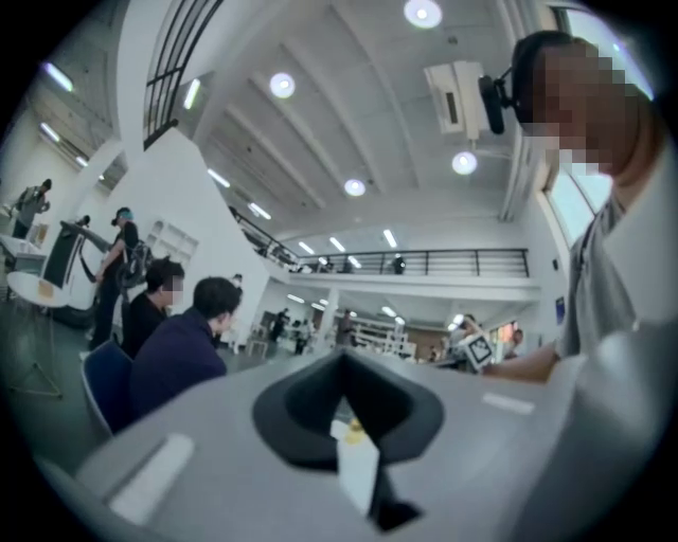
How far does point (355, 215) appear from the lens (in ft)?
19.319

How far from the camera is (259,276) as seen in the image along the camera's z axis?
3.740m

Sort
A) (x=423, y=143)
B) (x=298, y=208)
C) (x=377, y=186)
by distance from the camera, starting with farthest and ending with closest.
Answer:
(x=298, y=208) → (x=377, y=186) → (x=423, y=143)

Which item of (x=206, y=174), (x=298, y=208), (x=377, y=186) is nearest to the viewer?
(x=206, y=174)

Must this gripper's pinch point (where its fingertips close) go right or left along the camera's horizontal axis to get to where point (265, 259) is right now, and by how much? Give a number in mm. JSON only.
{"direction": "left", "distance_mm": 2616}

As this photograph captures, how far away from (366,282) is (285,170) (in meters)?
5.218

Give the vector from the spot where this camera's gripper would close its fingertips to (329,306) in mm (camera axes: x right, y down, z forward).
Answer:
(-314, 1017, 4617)

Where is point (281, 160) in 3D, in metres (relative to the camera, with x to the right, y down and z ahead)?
(-2.141, -4.043, 4.920)

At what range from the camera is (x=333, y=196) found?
6414 mm

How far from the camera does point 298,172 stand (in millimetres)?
5560

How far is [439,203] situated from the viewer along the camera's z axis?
4.270 meters

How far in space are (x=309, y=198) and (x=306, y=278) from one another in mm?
3719

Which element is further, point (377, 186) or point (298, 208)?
point (298, 208)

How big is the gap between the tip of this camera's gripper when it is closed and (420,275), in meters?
3.697

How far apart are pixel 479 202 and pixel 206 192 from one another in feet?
22.723

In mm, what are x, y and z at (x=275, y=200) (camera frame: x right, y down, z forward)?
(-3159, -3484, 7161)

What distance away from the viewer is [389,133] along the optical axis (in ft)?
11.533

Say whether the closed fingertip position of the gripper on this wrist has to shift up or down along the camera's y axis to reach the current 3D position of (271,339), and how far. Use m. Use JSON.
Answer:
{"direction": "down", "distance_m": 2.808}

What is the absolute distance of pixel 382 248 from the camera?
7617 mm

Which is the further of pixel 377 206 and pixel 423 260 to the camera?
pixel 377 206

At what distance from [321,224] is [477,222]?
567.0cm

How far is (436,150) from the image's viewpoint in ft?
11.153

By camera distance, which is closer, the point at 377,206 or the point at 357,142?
the point at 357,142

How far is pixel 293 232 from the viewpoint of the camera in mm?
7630

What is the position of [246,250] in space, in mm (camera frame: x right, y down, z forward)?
(-2218, -492, 3434)

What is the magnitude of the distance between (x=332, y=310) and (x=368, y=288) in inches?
53.27

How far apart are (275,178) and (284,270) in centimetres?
391.2
